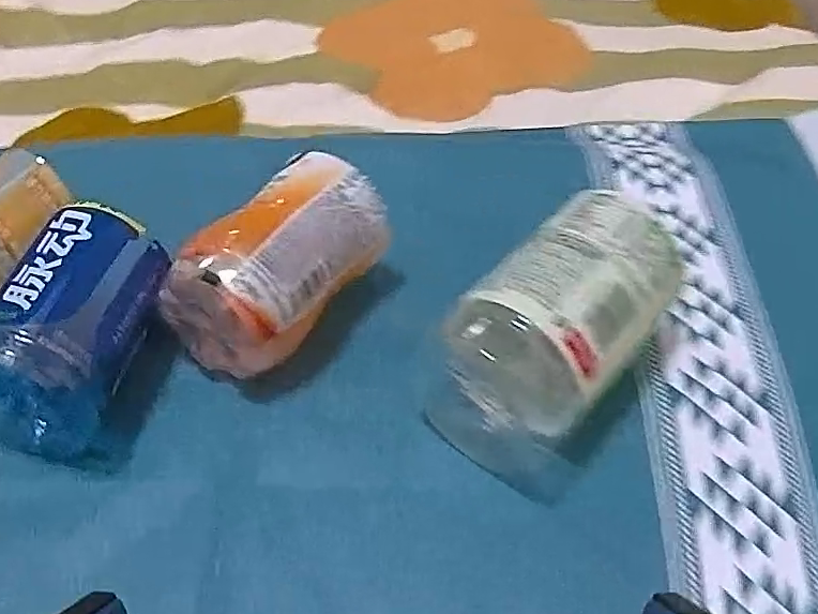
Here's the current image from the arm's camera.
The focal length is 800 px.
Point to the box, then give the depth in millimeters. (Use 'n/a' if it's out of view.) n/a
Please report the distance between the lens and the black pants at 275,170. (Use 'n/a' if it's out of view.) n/a
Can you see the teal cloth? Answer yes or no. yes
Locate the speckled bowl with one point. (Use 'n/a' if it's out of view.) n/a
